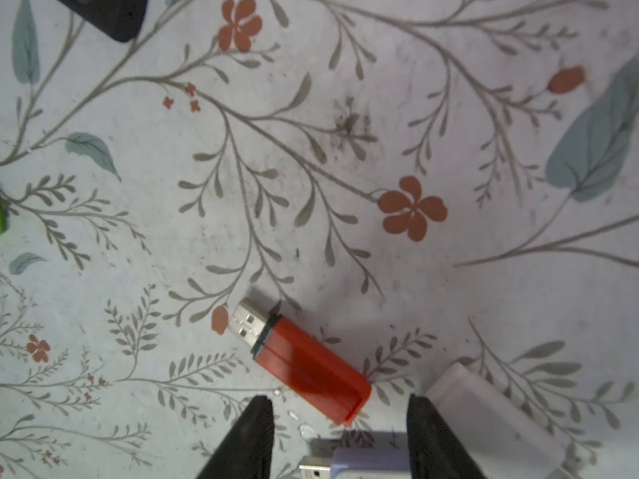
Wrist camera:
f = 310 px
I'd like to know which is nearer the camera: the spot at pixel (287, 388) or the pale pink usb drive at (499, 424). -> the pale pink usb drive at (499, 424)
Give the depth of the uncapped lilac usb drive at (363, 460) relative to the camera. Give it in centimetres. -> about 10.5 centimeters
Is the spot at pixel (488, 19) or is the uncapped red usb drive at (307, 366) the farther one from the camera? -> the uncapped red usb drive at (307, 366)
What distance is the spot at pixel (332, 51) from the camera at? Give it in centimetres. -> about 9.2 centimeters
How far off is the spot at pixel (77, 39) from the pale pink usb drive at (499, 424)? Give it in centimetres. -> about 18.5 centimeters
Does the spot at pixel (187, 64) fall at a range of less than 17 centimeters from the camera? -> yes
